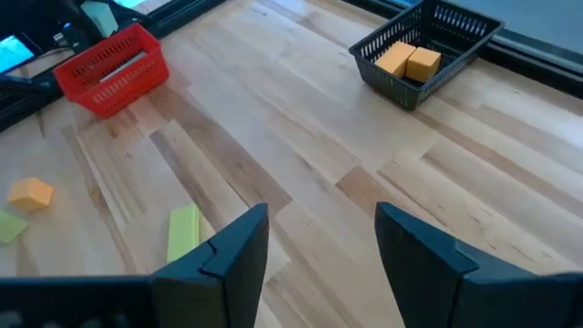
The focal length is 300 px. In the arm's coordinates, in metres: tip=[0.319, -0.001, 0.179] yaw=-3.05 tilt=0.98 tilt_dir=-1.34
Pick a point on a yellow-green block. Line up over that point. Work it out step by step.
Yellow-green block: at (185, 217)
Going straight down, the gripper lands at: (354, 305)
Error right in the picture: about -0.174 m
Error up in the picture: about 0.091 m
Picture right, in the arm's axes = (cos(yaw), sin(yaw)) = (cos(-3.05), sin(-3.05)) = (-0.996, -0.091)
Picture up, in the arm's axes = (-sin(yaw), cos(yaw)) = (0.091, -0.996)
Move = error right * picture right + error up * picture up = -0.174 * (-0.996, -0.091) + 0.091 * (0.091, -0.996) = (0.182, -0.075) m
New position = tip + move = (0.319, -0.001) + (0.182, -0.075) = (0.501, -0.076) m
Length of the move = sqrt(0.182^2 + (-0.075)^2) = 0.197 m
Already lined up (within 0.02 m)? 0.197 >= 0.02, so no
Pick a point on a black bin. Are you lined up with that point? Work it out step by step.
Black bin: at (438, 26)
Going straight down, the gripper lands at: (354, 305)
Error right in the picture: about 0.158 m
Error up in the picture: about 0.357 m
Picture right, in the arm's axes = (cos(yaw), sin(yaw)) = (cos(-3.05), sin(-3.05)) = (-0.996, -0.091)
Picture up, in the arm's axes = (-sin(yaw), cos(yaw)) = (0.091, -0.996)
Move = error right * picture right + error up * picture up = 0.158 * (-0.996, -0.091) + 0.357 * (0.091, -0.996) = (-0.125, -0.370) m
New position = tip + move = (0.319, -0.001) + (-0.125, -0.370) = (0.194, -0.371) m
Length of the move = sqrt((-0.125)^2 + (-0.370)^2) = 0.391 m
Lined up (within 0.02 m)? 0.391 >= 0.02, so no
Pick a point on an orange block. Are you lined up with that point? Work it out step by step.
Orange block: at (31, 191)
Going straight down, the gripper lands at: (354, 305)
Error right in the picture: about -0.387 m
Error up in the picture: about 0.135 m
Picture right, in the arm's axes = (cos(yaw), sin(yaw)) = (cos(-3.05), sin(-3.05)) = (-0.996, -0.091)
Picture up, in the arm's axes = (-sin(yaw), cos(yaw)) = (0.091, -0.996)
Move = error right * picture right + error up * picture up = -0.387 * (-0.996, -0.091) + 0.135 * (0.091, -0.996) = (0.398, -0.099) m
New position = tip + move = (0.319, -0.001) + (0.398, -0.099) = (0.717, -0.100) m
Length of the move = sqrt(0.398^2 + (-0.099)^2) = 0.410 m
Lined up (within 0.02 m)? 0.410 >= 0.02, so no
